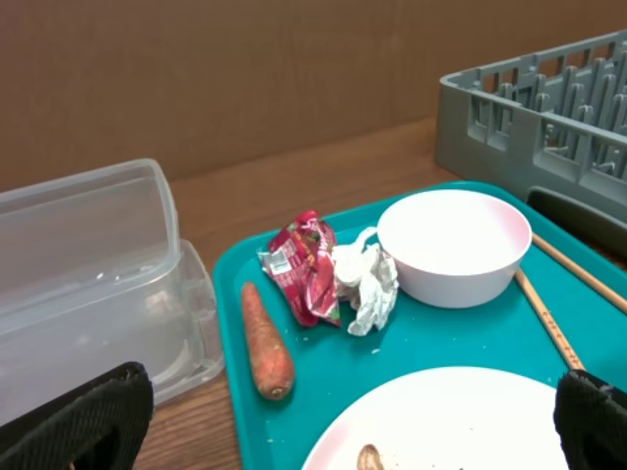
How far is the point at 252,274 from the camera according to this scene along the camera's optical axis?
1.297ft

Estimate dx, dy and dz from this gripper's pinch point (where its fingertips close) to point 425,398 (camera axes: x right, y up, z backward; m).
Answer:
(0.059, -0.065, -0.154)

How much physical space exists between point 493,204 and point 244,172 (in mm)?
348

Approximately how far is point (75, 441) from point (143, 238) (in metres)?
0.36

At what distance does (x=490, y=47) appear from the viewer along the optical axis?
0.65 meters

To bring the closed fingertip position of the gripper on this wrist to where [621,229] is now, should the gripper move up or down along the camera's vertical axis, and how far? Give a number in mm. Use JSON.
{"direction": "up", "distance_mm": 39}

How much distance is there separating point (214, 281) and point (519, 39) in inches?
24.21

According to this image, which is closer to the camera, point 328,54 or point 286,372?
point 286,372

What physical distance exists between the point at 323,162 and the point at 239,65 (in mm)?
163

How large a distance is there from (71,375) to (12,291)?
0.13 m

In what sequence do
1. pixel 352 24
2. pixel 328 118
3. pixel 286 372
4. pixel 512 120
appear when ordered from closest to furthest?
pixel 286 372 → pixel 512 120 → pixel 352 24 → pixel 328 118

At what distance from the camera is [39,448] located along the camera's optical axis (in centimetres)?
6.7

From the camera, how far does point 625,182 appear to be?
0.32 meters

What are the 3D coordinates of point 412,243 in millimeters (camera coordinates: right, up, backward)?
(85, -7, -360)

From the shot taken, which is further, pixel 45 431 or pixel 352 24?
pixel 352 24

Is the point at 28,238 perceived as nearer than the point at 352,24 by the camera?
Yes

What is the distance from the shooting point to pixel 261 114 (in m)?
0.60

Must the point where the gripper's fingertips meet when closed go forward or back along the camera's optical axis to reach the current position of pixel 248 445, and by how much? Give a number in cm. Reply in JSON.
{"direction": "forward", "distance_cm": 15.3}

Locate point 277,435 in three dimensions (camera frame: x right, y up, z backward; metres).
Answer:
(-0.022, -0.123, -0.263)

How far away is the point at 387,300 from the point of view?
0.30 m

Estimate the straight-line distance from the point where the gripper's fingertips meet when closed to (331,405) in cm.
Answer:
19.3

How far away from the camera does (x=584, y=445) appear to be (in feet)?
0.26

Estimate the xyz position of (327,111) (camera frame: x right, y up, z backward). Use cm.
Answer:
(2.1, 18.0, -62.1)

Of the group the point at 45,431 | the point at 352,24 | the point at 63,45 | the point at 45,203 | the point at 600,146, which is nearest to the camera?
the point at 45,431

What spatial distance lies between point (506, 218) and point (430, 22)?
0.39 m

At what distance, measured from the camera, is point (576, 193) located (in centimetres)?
35.6

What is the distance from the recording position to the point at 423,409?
9.67 inches
